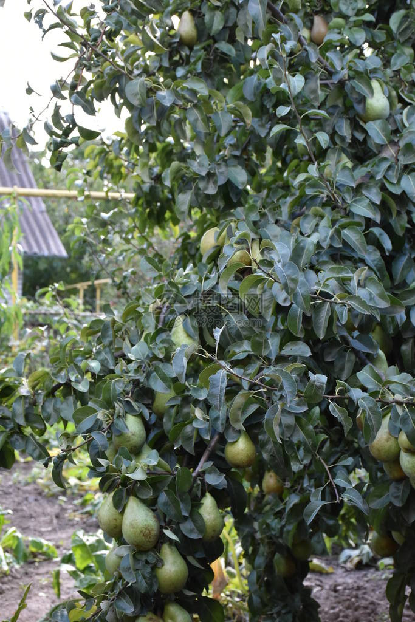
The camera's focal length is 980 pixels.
If I'm looking through this camera, how far away is the green leaf at (321, 318)?
1: 10.4 feet
2: 5.6 feet
3: 19.5 feet
2
Depth estimate for the ripe pear at (140, 525), please.
1: 5.6 feet
2: 3.0 feet
3: 0.9 feet
4: 1.6 feet
1
Would pixel (33, 403) be farther from the viewpoint than pixel (135, 529)?
1: No
2: Yes
2
If you stretched a string from the green leaf at (321, 318) straight to the ripe pear at (140, 525), how long would it be?
1: 0.8 feet
2: 1.6 feet
2
Let me know whether pixel (362, 205) is farther from the camera than 3.9 feet.
1: No
2: Yes
2
